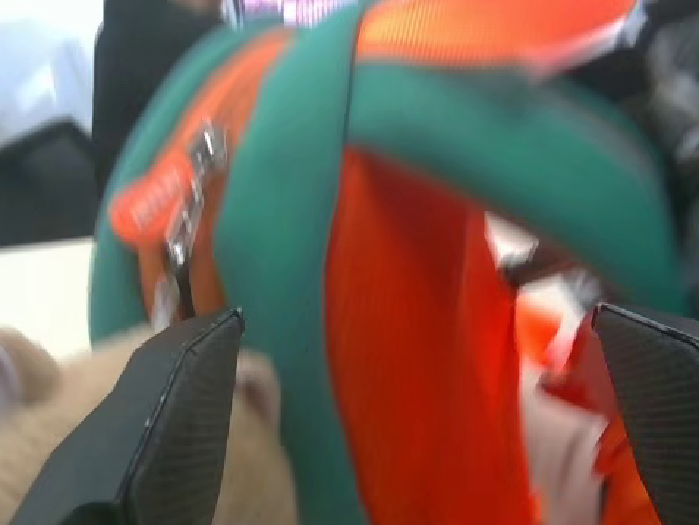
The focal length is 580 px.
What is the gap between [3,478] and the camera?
0.317ft

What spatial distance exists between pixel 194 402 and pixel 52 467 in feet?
0.063

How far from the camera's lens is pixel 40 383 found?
0.349 ft

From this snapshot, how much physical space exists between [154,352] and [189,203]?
0.066 metres

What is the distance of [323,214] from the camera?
126 mm

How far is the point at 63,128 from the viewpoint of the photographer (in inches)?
38.38

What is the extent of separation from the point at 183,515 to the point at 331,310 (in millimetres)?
62

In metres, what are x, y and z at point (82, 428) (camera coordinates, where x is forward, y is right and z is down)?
(0.064, -0.030, 0.019)

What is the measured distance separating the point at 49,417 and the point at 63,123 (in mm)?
1010

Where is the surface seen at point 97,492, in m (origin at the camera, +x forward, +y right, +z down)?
(0.057, -0.025, 0.023)

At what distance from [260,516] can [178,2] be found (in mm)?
952

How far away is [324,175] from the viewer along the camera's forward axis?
0.127 metres

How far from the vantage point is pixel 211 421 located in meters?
0.083

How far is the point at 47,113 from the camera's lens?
1.024 metres

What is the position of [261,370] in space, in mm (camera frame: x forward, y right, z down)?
(119, -18, 22)

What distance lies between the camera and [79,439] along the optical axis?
0.063 m

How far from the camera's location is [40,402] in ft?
0.345
